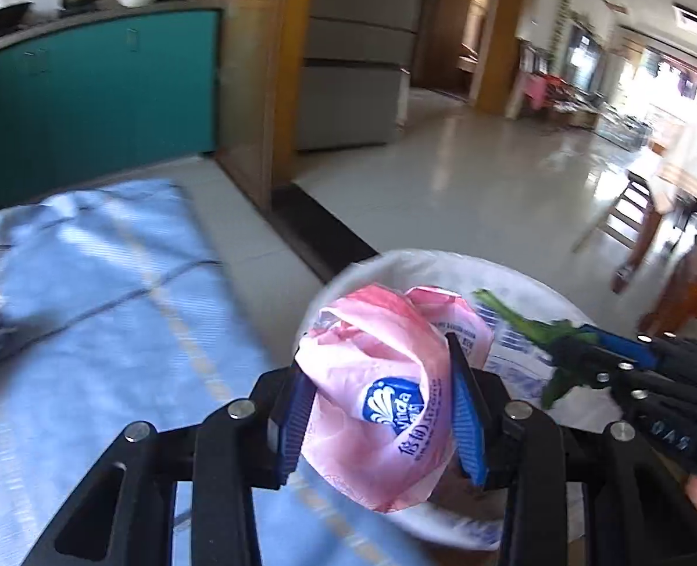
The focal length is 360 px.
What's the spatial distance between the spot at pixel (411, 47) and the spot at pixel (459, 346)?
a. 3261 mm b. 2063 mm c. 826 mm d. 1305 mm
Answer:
b
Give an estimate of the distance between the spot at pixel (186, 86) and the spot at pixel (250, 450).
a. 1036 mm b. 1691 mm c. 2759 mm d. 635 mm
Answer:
b
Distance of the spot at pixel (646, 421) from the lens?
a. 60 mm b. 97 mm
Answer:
b
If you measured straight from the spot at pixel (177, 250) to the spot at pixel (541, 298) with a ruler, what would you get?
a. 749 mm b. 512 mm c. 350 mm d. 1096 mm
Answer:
c
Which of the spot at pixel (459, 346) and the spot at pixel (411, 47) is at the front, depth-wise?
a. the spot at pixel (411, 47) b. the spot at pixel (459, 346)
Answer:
b
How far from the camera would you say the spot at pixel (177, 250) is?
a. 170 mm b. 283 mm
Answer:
b
